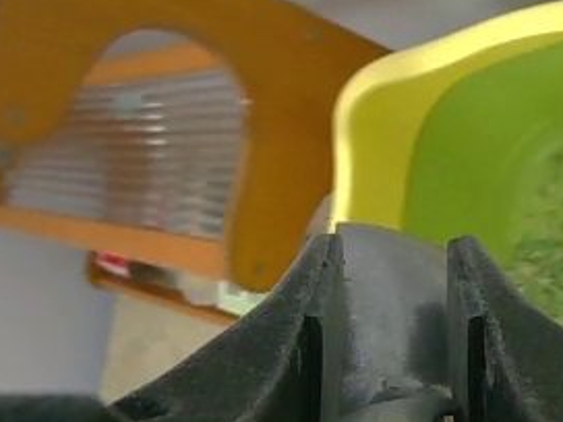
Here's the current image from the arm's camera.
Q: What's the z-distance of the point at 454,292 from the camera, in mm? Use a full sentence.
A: The distance from the camera to the point at 454,292 is 109 mm.
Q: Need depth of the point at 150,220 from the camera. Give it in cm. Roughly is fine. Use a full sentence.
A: From the viewpoint of this photo, the point at 150,220 is 57 cm away.
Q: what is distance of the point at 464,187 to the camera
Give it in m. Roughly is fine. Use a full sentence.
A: In camera coordinates, the point at 464,187 has a depth of 0.47 m.
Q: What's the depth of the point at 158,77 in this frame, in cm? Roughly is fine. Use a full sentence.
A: Measured from the camera, the point at 158,77 is 57 cm away.
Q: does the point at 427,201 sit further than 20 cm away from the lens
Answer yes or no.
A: yes
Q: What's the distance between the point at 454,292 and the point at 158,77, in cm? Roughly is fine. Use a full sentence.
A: The estimated distance from the point at 158,77 to the point at 454,292 is 48 cm.
